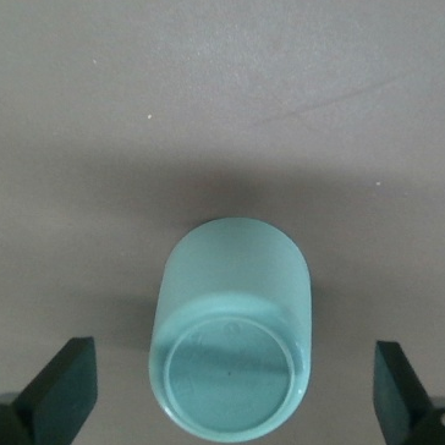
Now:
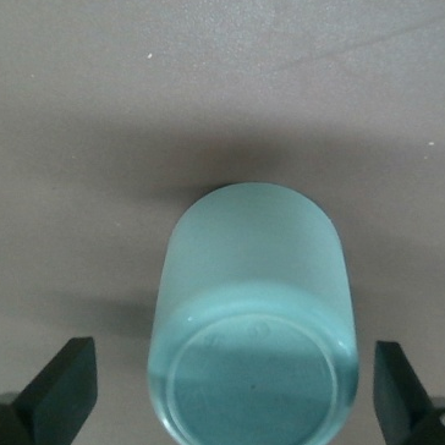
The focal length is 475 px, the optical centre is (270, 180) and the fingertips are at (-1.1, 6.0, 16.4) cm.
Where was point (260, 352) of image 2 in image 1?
[233, 347]
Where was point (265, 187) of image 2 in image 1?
[246, 221]
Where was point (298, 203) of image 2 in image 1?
[272, 234]
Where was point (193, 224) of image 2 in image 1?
[187, 250]
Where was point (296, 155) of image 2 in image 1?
[269, 195]
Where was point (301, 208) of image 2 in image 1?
[274, 238]
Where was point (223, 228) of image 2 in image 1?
[210, 253]
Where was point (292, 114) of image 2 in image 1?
[265, 161]
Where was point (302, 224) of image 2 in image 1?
[273, 251]
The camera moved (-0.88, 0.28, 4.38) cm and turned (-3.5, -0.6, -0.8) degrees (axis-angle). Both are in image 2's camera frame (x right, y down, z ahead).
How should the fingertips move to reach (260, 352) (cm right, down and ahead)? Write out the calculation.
Match in image 1: (233, 347)
Lens distortion: small
Without the rotation = (233, 347) rotated by (3.5, 0.6, 0.8) degrees = (237, 314)
Shift in y = 314 − 352 = -38 px
Pixels from centre = 314 − 180 = 134 px
Depth = (focal length × move down − pixels from centre × move ahead) ÷ shift = (475 × 0.28 − 134 × 4.38) ÷ (-38) = (133 − 586.92) ÷ (-38) = -453.92 ÷ (-38) = 11.9 cm
Right of the camera = (x − centre x) × depth ÷ focal length = (260 − 270) × 11.9 ÷ 475 = -0.3 cm
Down from the camera = (y − centre y) × depth ÷ focal length = (352 − 180) × 11.9 ÷ 475 = 4.3 cm
From the fingertips = (right, down, depth) − fingertips = (-0.3, 4.3, 11.9) − (-1.1, 6.0, 16.4) = (0.8, -1.7, -4.5) cm
Between the fingers? no
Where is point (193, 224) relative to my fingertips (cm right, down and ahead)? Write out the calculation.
Match in image 1: (187, 250)
Lens distortion: small
Without the rotation = (187, 250) rotated by (3.5, 0.6, 0.8) degrees = (192, 219)
Shift in y = 219 − 224 = -5 px, too small to triangulate
Estimated depth ≈ 17.6 cm
Right of the camera = (x − centre x) × depth ÷ focal length = (193 − 270) × 17.6 ÷ 475 = -2.9 cm
Down from the camera = (y − centre y) × depth ÷ focal length = (224 − 180) × 17.6 ÷ 475 = 1.6 cm
From the fingertips = (right, down, depth) − fingertips = (-2.9, 1.6, 17.6) − (-1.1, 6.0, 16.4) = (-1.8, -4.4, 1.2) cm
Between the fingers? no
